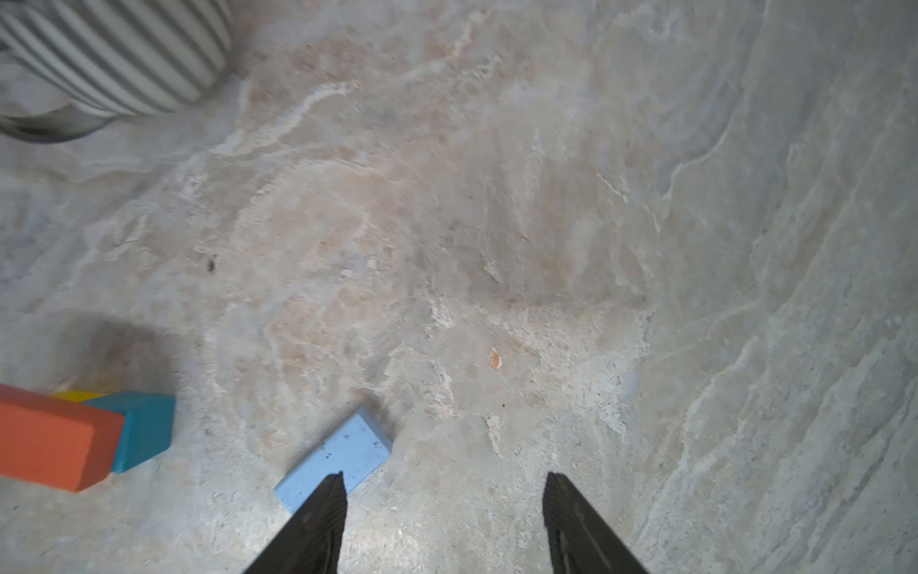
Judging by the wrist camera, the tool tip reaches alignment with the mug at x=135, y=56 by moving up.
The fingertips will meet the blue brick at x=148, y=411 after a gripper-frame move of 15.4 cm to the left, 3.4 cm down and 7.0 cm forward.
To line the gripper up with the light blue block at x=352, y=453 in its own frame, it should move 4.8 cm to the left and 5.9 cm down.
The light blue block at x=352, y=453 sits 10.0 cm from the gripper's fingertips.
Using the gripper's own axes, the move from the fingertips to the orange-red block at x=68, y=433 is 16.2 cm to the left, 2.0 cm down and 4.3 cm forward.
